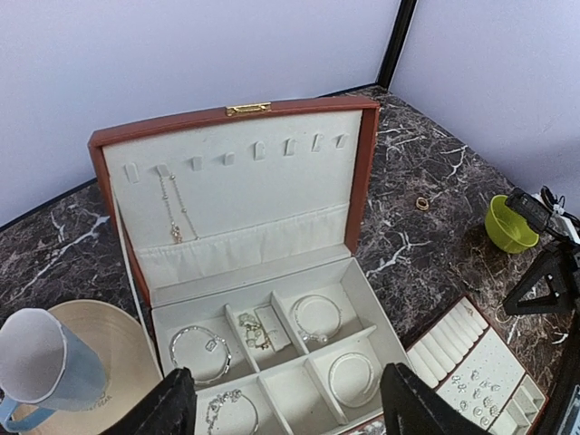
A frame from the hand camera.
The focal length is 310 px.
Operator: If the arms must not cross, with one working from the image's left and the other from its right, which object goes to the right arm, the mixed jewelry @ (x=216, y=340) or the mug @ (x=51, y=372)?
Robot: The mixed jewelry
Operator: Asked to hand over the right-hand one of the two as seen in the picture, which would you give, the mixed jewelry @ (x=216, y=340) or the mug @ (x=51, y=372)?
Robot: The mixed jewelry
